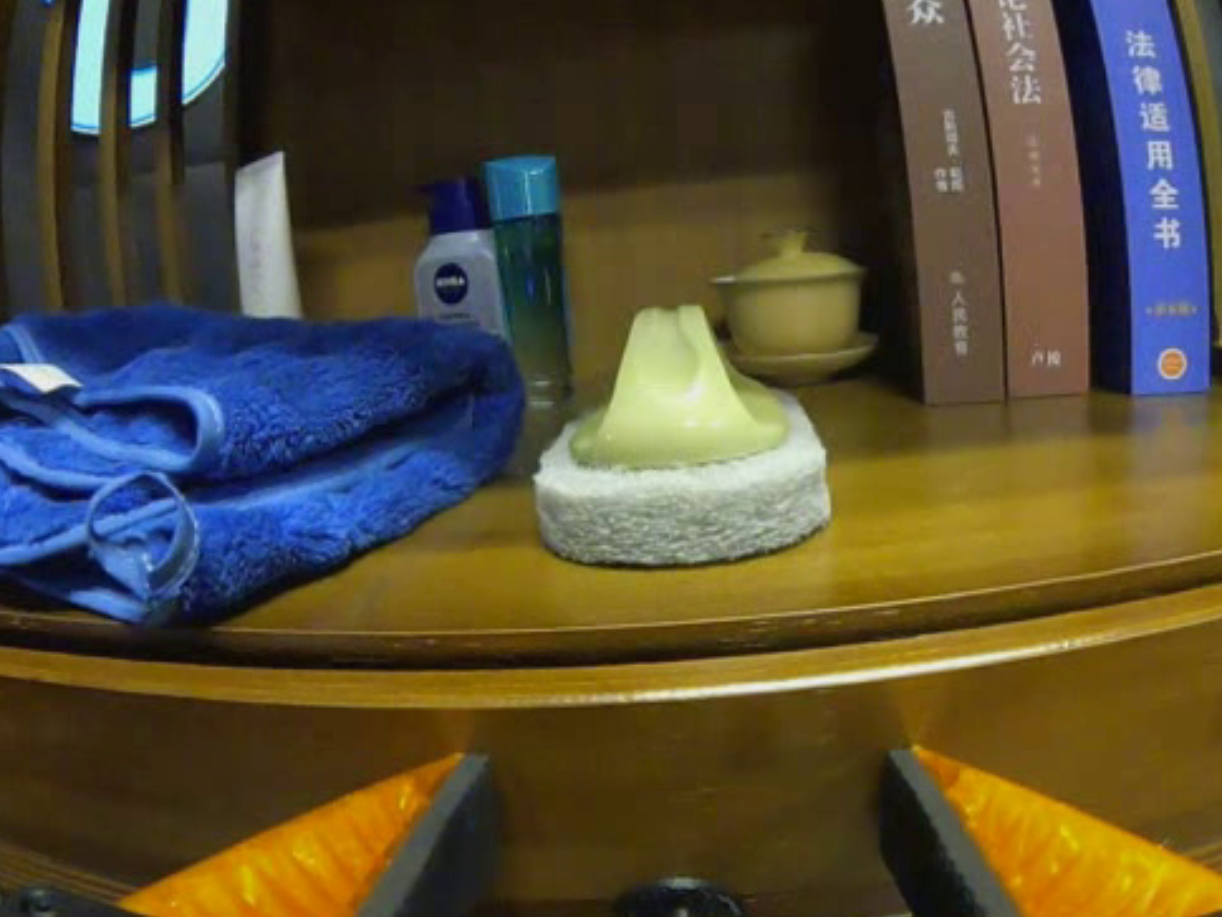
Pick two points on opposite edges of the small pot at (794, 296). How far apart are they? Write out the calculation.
Real size ≈ 6.5 cm
Edges: (724, 297), (860, 288)
Size in the image = √((860 - 724)² + (297 - 288)²) = 136 px
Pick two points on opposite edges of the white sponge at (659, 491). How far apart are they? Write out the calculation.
Real size ≈ 6.6 cm
Edges: (538, 514), (823, 461)
Size in the image = √((823 - 538)² + (514 - 461)²) = 290 px
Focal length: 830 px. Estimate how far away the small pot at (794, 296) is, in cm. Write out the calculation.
Depth = focal length × real size / size in the image = 830 × 6.5 / 136 = 39.7 cm
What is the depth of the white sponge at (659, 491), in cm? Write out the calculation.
Depth = focal length × real size / size in the image = 830 × 6.6 / 290 = 18.9 cm
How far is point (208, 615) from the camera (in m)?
0.153
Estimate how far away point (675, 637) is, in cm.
15.0
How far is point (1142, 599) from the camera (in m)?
0.145
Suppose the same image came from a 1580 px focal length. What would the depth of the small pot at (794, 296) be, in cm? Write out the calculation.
Depth = focal length × real size / size in the image = 1580 × 6.5 / 136 = 75.5 cm
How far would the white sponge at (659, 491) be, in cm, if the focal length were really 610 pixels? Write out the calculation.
Depth = focal length × real size / size in the image = 610 × 6.6 / 290 = 13.9 cm
